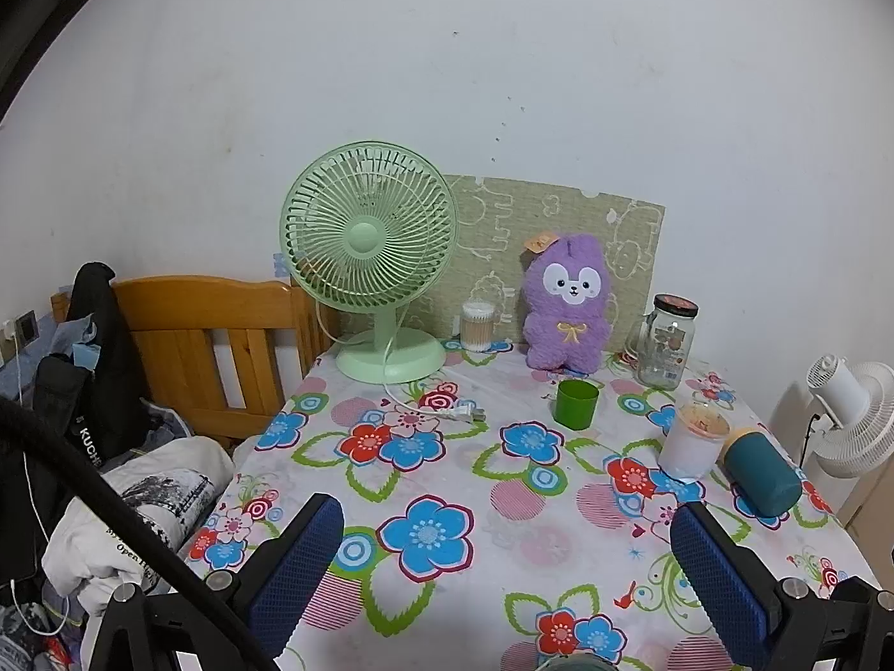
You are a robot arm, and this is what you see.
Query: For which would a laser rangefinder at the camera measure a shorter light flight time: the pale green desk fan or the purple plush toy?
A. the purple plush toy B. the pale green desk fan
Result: B. the pale green desk fan
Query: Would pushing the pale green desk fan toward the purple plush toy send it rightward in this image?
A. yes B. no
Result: A. yes
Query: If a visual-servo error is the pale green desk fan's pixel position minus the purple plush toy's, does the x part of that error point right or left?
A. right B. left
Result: B. left
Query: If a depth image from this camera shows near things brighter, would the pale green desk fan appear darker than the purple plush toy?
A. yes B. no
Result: B. no
